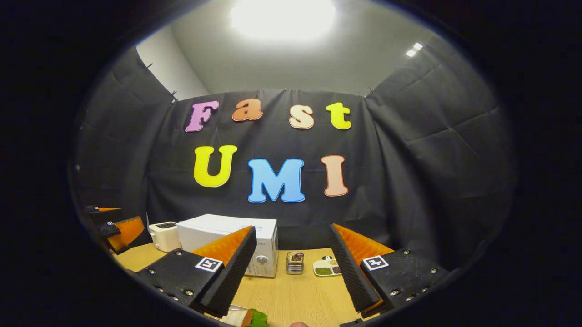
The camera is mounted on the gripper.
Query: What's the distance from my viewpoint to the spot at pixel (194, 129)?
A: 915 mm B: 465 mm
Result: A
Query: What's the distance from my viewpoint to the spot at pixel (328, 130)?
A: 2127 mm B: 4492 mm C: 477 mm D: 1007 mm
Result: D
Query: What's the distance from my viewpoint to the spot at pixel (321, 87)?
A: 4783 mm B: 10425 mm C: 1007 mm D: 2194 mm
Result: D
Query: What's the distance from my viewpoint to the spot at pixel (407, 120)?
A: 162 mm B: 79 mm C: 668 mm D: 328 mm
Result: C
